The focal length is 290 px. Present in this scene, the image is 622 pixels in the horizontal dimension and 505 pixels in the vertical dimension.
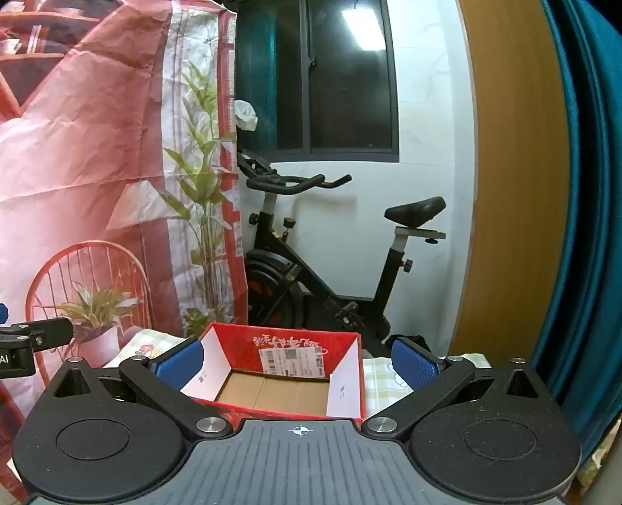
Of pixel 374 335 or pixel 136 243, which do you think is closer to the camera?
pixel 136 243

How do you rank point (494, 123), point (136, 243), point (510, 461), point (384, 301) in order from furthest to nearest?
1. point (384, 301)
2. point (136, 243)
3. point (494, 123)
4. point (510, 461)

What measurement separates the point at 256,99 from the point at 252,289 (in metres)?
1.212

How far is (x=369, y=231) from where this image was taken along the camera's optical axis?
140.8cm

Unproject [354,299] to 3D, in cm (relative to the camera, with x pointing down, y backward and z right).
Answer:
(12.3, -126.3, 25.3)

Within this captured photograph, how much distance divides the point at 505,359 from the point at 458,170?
0.807 metres

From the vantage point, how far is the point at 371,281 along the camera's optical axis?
4.825 ft

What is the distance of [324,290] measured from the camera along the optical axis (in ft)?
4.197

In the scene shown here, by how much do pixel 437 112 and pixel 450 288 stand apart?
2.716ft

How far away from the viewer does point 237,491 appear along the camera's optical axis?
3.8 cm

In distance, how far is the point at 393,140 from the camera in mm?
1337

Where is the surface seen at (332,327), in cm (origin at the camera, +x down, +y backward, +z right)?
(26.5, -135.4, 16.9)

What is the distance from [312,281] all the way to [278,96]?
3.810 ft

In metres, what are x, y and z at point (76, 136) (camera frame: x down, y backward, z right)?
(-0.331, -0.500, -0.542)

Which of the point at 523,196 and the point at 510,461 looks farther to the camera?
the point at 523,196

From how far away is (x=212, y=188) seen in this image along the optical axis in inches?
40.37

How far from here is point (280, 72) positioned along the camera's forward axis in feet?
4.912

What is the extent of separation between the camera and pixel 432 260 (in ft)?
4.351

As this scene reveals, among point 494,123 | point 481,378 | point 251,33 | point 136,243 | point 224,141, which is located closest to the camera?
point 481,378

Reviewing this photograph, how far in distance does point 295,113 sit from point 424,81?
2.525 feet

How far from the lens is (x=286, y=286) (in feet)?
4.310

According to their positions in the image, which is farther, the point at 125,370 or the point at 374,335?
the point at 374,335

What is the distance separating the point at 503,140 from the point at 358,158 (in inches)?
34.42
